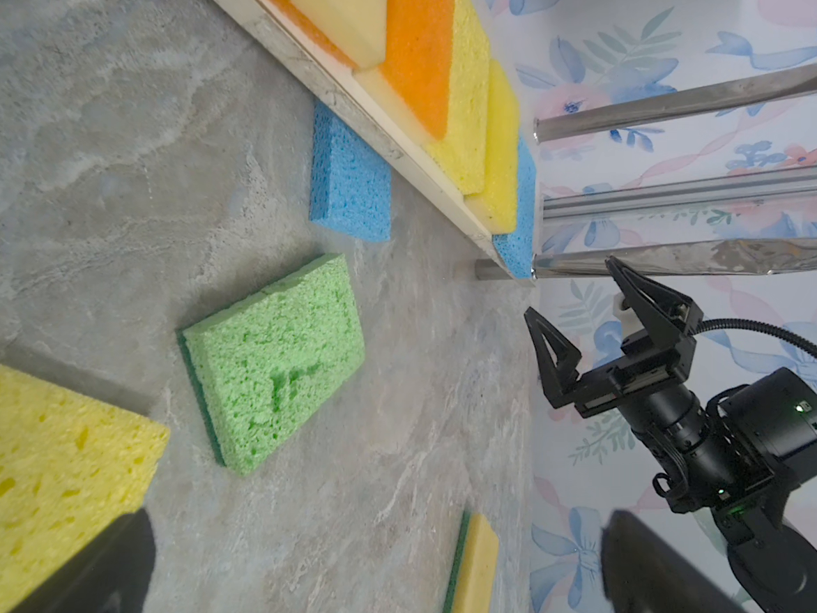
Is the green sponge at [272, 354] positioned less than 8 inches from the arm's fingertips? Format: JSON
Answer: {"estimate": true}
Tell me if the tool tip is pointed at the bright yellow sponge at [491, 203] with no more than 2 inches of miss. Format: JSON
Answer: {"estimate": false}
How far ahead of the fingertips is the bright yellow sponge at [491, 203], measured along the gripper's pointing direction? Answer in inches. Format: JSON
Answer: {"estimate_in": 10.8}
